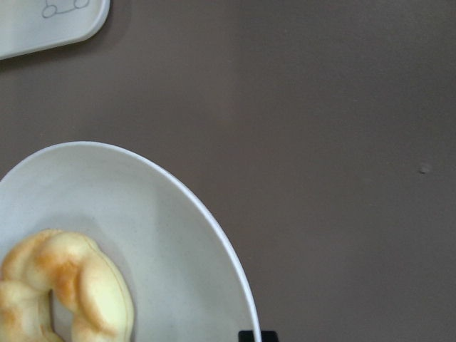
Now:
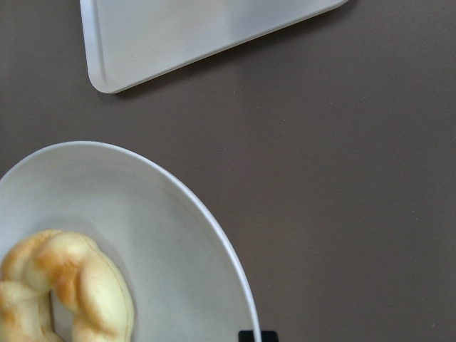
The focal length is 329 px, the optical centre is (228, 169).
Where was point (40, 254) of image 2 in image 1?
moved
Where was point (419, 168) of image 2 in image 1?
hidden
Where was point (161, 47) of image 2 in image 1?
out of view
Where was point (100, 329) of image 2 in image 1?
moved
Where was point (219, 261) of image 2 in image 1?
moved
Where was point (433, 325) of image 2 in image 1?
hidden
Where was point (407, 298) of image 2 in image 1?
hidden
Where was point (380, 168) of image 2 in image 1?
hidden
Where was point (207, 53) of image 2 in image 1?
out of view
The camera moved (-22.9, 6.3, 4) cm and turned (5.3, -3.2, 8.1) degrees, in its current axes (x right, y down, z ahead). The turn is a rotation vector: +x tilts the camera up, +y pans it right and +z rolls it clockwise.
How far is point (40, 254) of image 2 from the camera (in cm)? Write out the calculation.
In image 1: it moved, so can't triangulate
Estimated depth ≈ 17.1 cm
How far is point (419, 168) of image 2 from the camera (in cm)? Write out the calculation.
In image 1: hidden, so can't triangulate
Estimated depth ≈ 25.3 cm
